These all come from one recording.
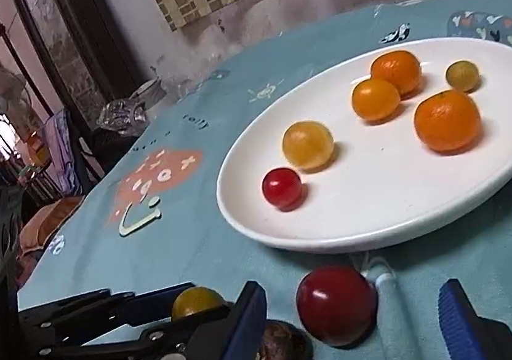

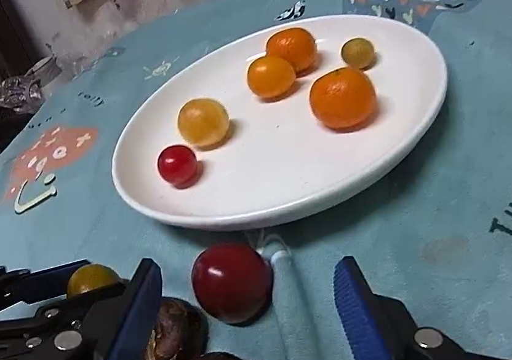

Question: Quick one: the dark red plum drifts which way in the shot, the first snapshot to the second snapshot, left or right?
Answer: Left

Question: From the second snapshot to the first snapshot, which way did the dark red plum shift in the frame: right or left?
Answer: Right

